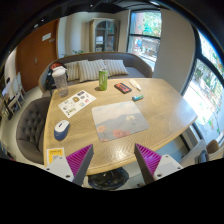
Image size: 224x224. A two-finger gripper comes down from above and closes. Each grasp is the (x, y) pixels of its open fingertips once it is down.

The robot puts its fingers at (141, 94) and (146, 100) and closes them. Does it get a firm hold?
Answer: No

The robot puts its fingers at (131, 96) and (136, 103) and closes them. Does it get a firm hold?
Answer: Yes

